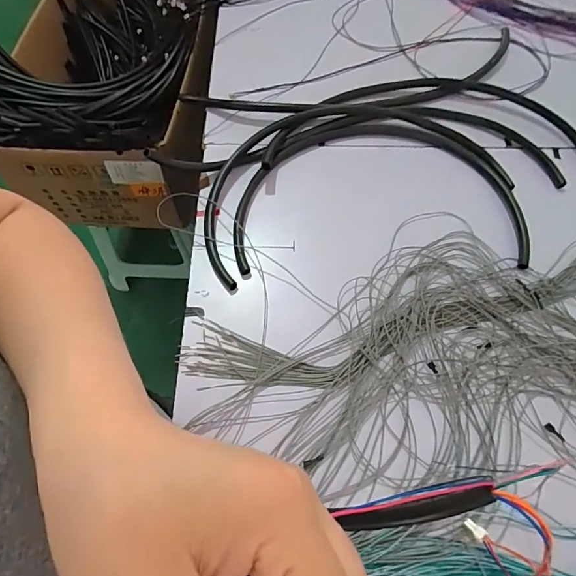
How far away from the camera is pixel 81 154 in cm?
74.8

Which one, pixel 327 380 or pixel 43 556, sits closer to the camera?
pixel 43 556

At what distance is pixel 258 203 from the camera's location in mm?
618

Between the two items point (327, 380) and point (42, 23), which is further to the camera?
point (42, 23)

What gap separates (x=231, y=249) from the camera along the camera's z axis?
0.585m

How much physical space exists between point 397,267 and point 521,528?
31.7 cm

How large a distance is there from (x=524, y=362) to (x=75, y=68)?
1.144 metres

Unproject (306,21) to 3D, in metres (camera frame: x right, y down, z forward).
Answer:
(0.034, -0.473, 0.755)

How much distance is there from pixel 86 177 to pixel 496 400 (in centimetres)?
76.8

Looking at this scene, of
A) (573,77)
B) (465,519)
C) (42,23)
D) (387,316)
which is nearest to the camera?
(465,519)

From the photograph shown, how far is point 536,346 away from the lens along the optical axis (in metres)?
0.507

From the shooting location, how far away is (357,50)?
738mm

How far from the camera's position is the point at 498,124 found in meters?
0.656

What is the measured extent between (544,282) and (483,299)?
8.4 cm

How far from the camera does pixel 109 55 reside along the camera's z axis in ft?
3.361

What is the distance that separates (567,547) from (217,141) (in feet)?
2.217

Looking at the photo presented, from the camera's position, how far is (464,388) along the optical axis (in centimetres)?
49.4

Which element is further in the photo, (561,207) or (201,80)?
(201,80)

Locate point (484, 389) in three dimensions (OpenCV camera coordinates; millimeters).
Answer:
(231, 120, 494)

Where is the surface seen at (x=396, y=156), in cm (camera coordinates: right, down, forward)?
(16.5, -19.9, 63.9)

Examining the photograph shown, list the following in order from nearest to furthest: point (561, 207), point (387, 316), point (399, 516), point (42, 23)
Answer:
point (399, 516) < point (387, 316) < point (561, 207) < point (42, 23)

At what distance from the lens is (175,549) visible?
0.115m

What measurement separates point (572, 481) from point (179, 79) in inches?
35.97
